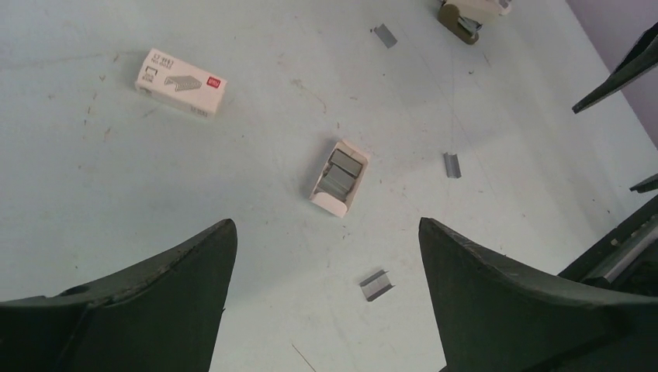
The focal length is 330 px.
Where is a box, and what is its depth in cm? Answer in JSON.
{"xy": [174, 81], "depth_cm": 23.1}
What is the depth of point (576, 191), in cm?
42.3
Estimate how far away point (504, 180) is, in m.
0.37
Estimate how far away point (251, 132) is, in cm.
26.2
